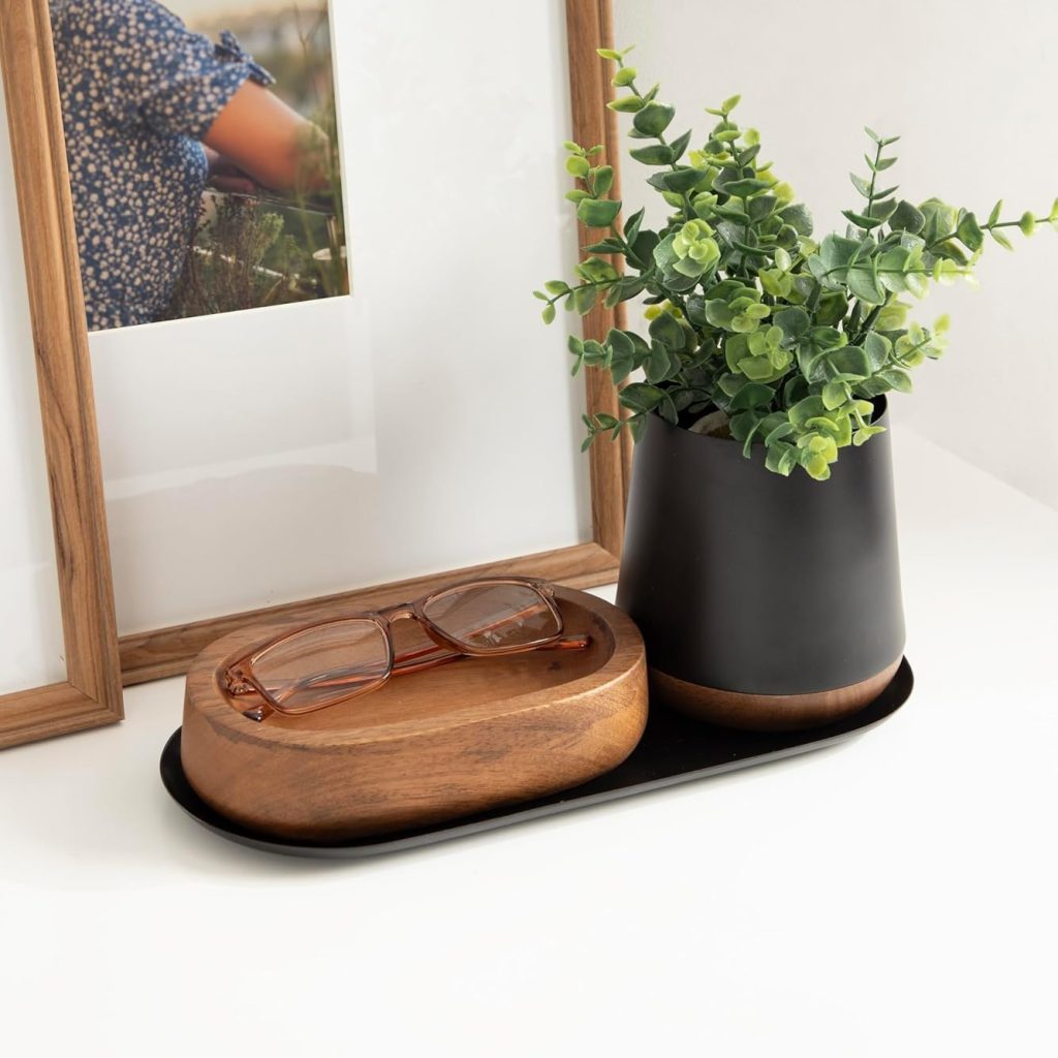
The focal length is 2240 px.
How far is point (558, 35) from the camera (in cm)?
94.2
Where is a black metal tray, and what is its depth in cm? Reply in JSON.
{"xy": [638, 775], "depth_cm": 84.9}
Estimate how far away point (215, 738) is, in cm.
81.0
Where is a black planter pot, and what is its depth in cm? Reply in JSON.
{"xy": [763, 581], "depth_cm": 84.9}
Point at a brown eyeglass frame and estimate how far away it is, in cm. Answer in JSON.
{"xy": [409, 659], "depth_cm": 88.4}
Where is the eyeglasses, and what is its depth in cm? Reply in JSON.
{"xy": [372, 653], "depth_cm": 86.8}
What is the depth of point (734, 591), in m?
0.853
